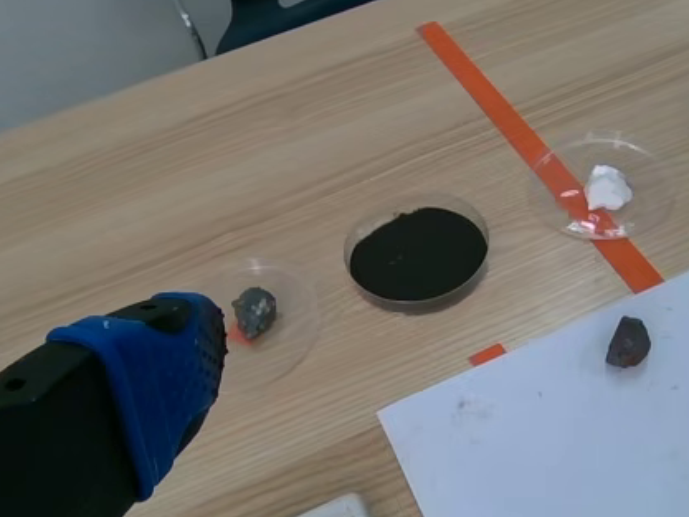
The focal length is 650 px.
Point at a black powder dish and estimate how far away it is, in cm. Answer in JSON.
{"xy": [420, 261], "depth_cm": 39.9}
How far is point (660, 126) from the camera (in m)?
0.45
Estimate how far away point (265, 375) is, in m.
0.37
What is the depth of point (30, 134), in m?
0.53
